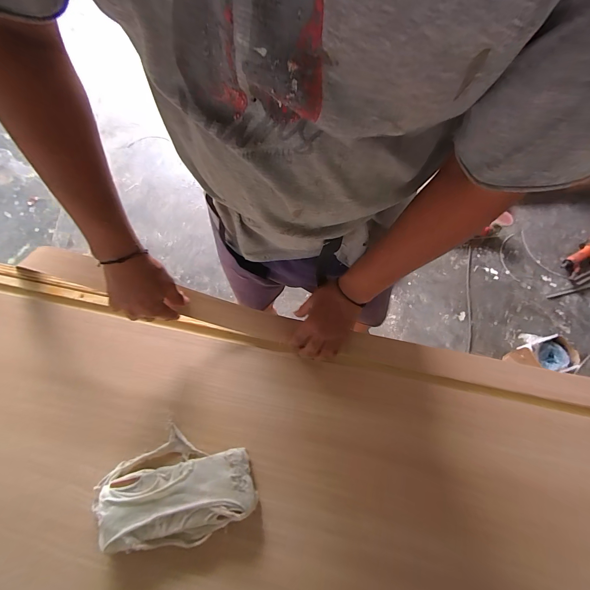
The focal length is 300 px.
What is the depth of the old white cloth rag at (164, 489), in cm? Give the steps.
Endpoints: (94, 493), (258, 493)
Real size ≈ 23.0 cm
Size in pixels = 258 − 94 = 164 px
Distance = focal length × real size / size in pixels = 300 × 23.0 / 164 = 42.1 cm
